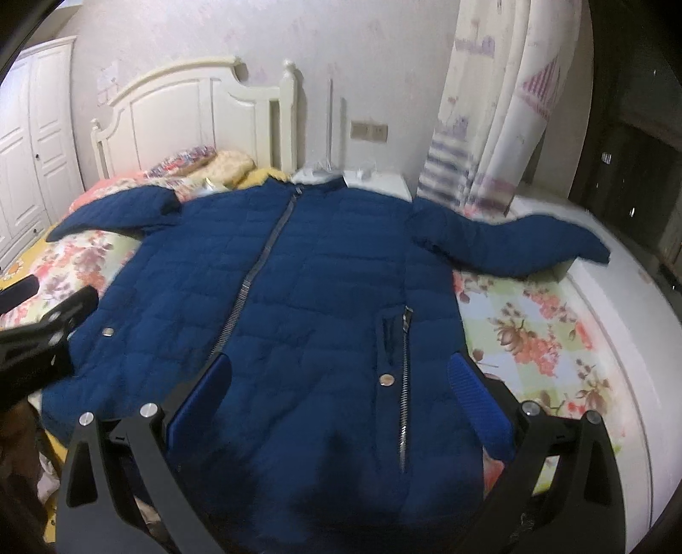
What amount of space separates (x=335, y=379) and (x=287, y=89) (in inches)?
48.05

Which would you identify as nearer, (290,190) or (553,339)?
(553,339)

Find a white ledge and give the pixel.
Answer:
(631, 341)

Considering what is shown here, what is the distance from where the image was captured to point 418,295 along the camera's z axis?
0.313 meters

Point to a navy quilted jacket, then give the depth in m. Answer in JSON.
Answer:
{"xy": [316, 298], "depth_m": 0.301}

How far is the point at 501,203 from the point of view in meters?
0.567

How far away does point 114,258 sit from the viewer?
358mm

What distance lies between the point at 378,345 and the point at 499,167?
53.3 centimetres

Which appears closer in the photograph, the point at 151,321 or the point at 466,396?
the point at 466,396

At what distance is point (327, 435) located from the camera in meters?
0.183

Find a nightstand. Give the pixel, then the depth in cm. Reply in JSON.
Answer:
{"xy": [375, 181], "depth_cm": 110.5}

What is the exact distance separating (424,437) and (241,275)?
0.919ft

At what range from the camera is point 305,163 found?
1.241m

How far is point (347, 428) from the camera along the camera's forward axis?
0.189 m

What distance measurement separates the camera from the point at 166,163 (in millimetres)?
933

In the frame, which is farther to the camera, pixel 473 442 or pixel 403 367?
pixel 403 367

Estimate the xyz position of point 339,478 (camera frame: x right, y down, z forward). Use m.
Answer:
(-0.001, 0.148, 0.156)

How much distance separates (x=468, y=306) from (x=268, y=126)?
120.4 centimetres

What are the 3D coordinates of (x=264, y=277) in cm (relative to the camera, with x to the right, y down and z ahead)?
(-9.8, -0.4, 32.7)

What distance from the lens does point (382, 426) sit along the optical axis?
193 mm
